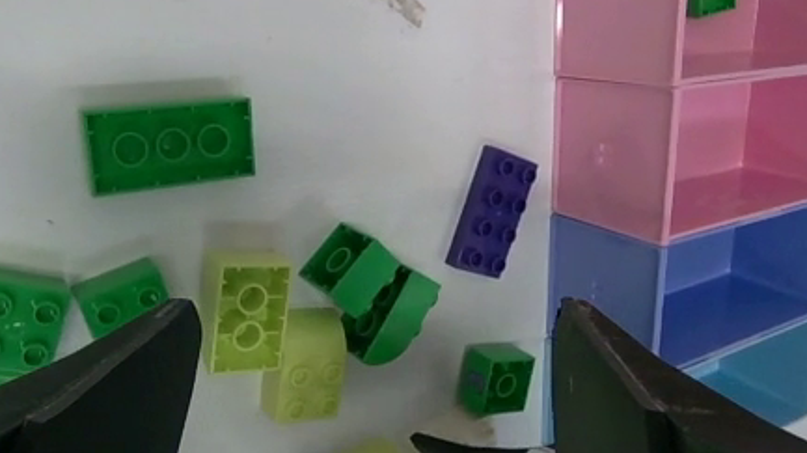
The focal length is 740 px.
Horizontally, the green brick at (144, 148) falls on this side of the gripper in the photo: left
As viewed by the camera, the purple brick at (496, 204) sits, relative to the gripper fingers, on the right.
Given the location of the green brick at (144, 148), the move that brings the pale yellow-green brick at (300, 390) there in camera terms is 5 cm left, 10 cm up and 5 cm back.
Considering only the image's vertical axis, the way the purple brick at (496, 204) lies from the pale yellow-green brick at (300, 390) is up.
